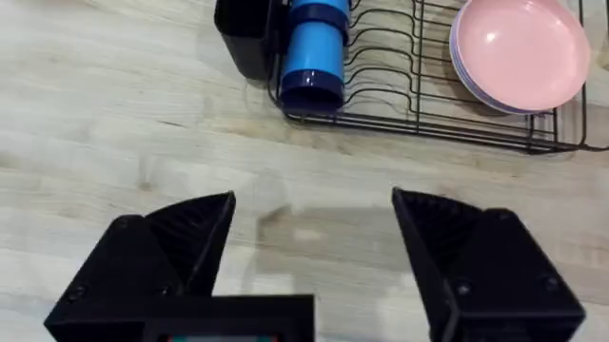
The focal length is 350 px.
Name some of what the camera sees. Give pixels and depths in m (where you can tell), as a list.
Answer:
- blue cup (312, 52): 0.380 m
- black wire rack (447, 104)
- black cutlery holder (245, 34)

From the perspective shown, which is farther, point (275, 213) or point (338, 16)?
point (275, 213)

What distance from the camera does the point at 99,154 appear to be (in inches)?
17.07

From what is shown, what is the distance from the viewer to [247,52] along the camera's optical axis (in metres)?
0.36

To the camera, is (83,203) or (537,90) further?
(537,90)

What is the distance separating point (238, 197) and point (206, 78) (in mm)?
165

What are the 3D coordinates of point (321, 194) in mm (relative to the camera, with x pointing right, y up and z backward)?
(16, -36, -445)

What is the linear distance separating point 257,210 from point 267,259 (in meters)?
0.06

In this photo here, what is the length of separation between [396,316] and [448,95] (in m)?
0.30

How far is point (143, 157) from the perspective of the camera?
437 mm

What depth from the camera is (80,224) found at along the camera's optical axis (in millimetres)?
417

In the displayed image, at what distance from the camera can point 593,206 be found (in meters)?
0.47

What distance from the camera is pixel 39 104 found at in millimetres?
440

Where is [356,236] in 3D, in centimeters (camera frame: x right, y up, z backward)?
(6.0, -8.8, -43.9)

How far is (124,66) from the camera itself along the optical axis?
1.500 ft

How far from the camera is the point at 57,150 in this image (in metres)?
0.43

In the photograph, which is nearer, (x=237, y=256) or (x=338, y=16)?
(x=338, y=16)

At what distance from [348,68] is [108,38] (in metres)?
0.32
